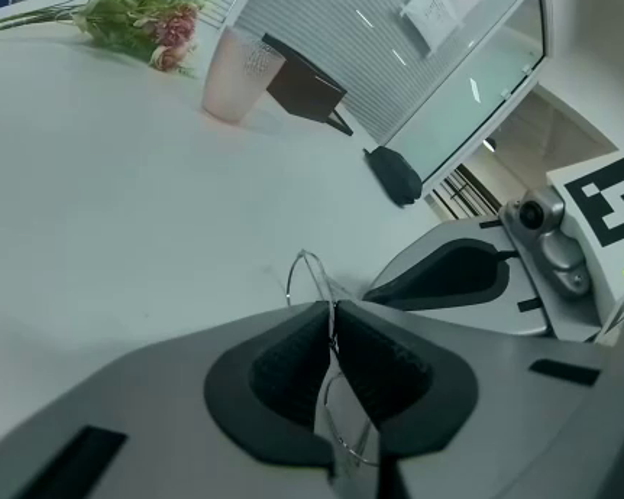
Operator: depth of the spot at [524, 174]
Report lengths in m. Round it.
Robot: approx. 2.93 m
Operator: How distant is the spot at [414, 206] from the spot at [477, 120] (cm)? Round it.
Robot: approx. 191 cm
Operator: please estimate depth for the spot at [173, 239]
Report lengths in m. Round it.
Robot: approx. 0.12 m
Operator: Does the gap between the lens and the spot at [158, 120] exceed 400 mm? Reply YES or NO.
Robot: NO
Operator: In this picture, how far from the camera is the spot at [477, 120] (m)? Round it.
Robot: approx. 1.44 m
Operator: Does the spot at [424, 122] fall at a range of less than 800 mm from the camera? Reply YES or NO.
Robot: NO
